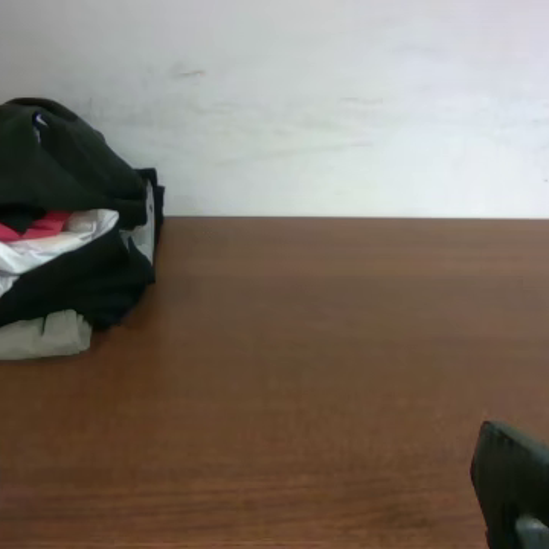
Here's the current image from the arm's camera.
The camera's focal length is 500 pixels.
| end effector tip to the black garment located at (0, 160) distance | 36.3 cm |
